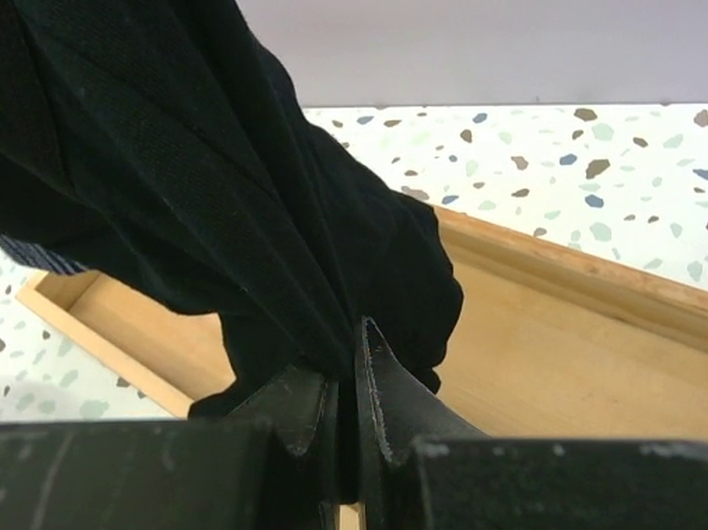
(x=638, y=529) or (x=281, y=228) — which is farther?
(x=281, y=228)

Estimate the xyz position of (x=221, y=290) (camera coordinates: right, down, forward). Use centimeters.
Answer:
(-2.9, 0.6, 12.3)

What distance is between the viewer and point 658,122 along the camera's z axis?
0.481 m

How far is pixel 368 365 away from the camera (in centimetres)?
10.5

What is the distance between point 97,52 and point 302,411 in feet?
0.199

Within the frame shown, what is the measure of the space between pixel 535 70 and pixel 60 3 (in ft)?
1.626

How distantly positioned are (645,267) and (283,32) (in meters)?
0.397

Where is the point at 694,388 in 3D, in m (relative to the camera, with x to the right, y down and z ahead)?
(0.220, 0.079, 0.352)

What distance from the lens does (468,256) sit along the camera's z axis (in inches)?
17.30

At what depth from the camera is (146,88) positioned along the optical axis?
81 mm

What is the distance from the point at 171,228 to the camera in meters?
0.104

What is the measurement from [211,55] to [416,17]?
451 millimetres

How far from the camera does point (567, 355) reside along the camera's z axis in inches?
15.18

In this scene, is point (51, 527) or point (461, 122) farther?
point (461, 122)

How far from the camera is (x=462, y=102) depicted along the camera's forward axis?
1.831 ft

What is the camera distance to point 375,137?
22.31 inches

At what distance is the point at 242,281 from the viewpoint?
90mm

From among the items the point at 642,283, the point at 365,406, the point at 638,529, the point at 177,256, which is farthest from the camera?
the point at 642,283

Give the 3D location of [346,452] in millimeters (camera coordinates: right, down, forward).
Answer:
(-1, 34, 101)

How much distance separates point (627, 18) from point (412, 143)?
0.211 m

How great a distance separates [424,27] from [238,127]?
18.10 inches

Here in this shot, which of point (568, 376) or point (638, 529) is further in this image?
point (568, 376)

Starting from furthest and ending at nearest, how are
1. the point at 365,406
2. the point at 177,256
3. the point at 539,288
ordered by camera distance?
the point at 539,288, the point at 177,256, the point at 365,406
